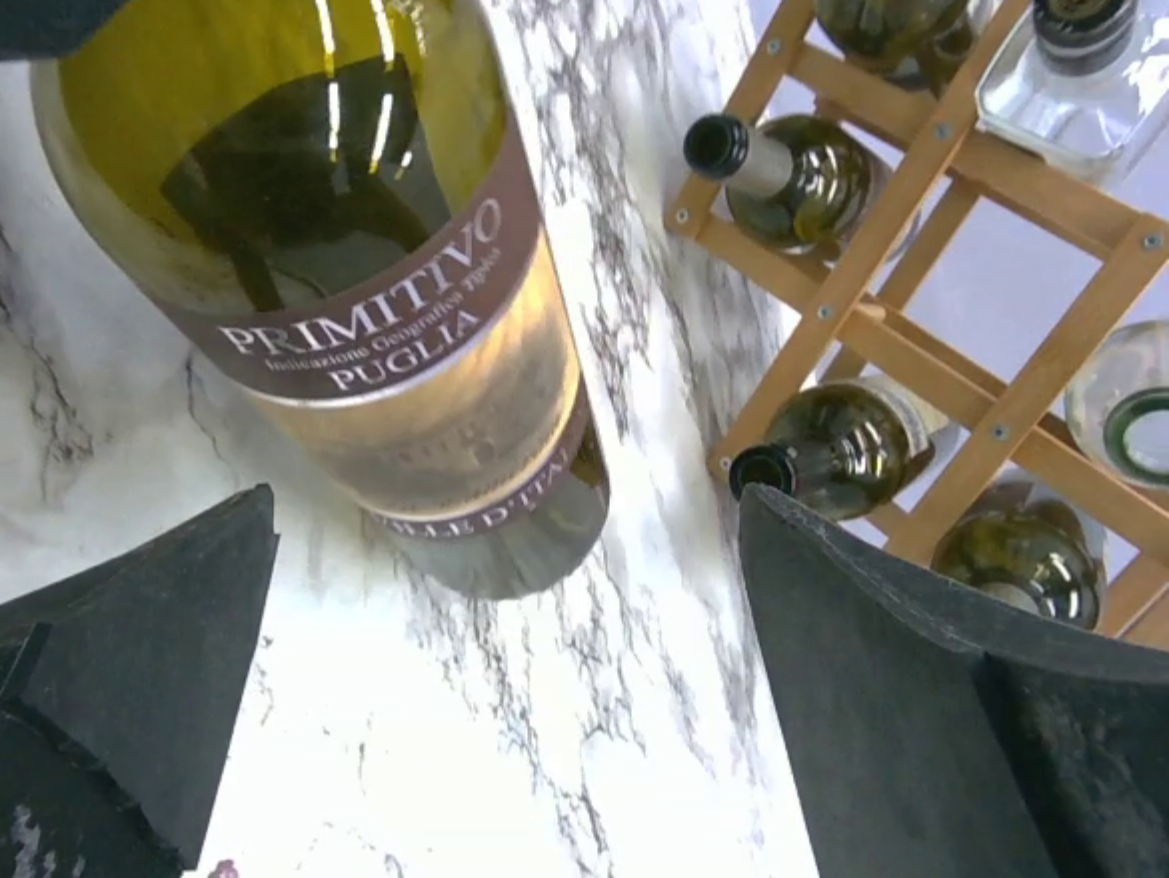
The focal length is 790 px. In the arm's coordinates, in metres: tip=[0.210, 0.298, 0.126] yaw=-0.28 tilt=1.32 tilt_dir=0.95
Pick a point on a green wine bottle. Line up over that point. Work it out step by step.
Green wine bottle: pixel (802, 183)
Spot straight below the gripper: (192, 550)
Error right in the image ≈ 0.253 m
Error up in the image ≈ 0.198 m
Image right, in the arm's axes = (cos(yaw), sin(yaw)) = (cos(-0.28), sin(-0.28)) = (0.961, -0.276)
Image up, in the arm's axes = (-sin(yaw), cos(yaw)) = (0.276, 0.961)
Move = error right × image right + error up × image up = 0.253 × (0.961, -0.276) + 0.198 × (0.276, 0.961) = (0.298, 0.120) m
Target = tip + move = (0.210, 0.298) + (0.298, 0.120) = (0.508, 0.418) m
Length of the move = √(0.298² + 0.120²) = 0.321 m
Lined up before the move (within 0.02 m)? 0.321 ≥ 0.02, so no
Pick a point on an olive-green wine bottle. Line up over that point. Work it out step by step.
Olive-green wine bottle: pixel (1024, 547)
Spot straight below the gripper: (192, 550)
Error right in the image ≈ 0.320 m
Error up in the image ≈ 0.012 m
Image right, in the arm's axes = (cos(yaw), sin(yaw)) = (cos(-0.28), sin(-0.28)) = (0.961, -0.276)
Image up, in the arm's axes = (-sin(yaw), cos(yaw)) = (0.276, 0.961)
Move = error right × image right + error up × image up = 0.320 × (0.961, -0.276) + 0.012 × (0.276, 0.961) = (0.311, -0.077) m
Target = tip + move = (0.210, 0.298) + (0.311, -0.077) = (0.521, 0.221) m
Length of the move = √(0.311² + (-0.077)²) = 0.320 m
Lined up before the move (within 0.02 m)? 0.320 ≥ 0.02, so no
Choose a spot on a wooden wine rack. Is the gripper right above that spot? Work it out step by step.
Wooden wine rack: pixel (1006, 419)
Spot straight below the gripper: (192, 550)
Error right in the image ≈ 0.315 m
Error up in the image ≈ 0.073 m
Image right, in the arm's axes = (cos(yaw), sin(yaw)) = (cos(-0.28), sin(-0.28)) = (0.961, -0.276)
Image up, in the arm's axes = (-sin(yaw), cos(yaw)) = (0.276, 0.961)
Move = error right × image right + error up × image up = 0.315 × (0.961, -0.276) + 0.073 × (0.276, 0.961) = (0.323, -0.017) m
Target = tip + move = (0.210, 0.298) + (0.323, -0.017) = (0.533, 0.281) m
Length of the move = √(0.323² + (-0.017)²) = 0.323 m
Lined up (within 0.02 m)? 0.323 ≥ 0.02, so no
